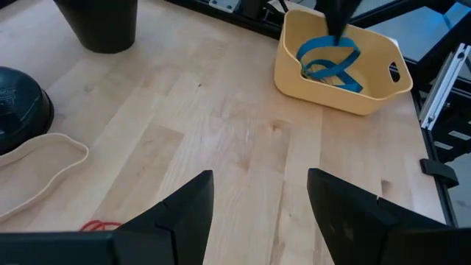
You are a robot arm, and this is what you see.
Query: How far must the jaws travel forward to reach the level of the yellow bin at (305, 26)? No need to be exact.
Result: Around 36 centimetres to go.
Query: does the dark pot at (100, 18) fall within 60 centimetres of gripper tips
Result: Yes
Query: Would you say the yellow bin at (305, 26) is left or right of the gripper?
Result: Right, no doubt.
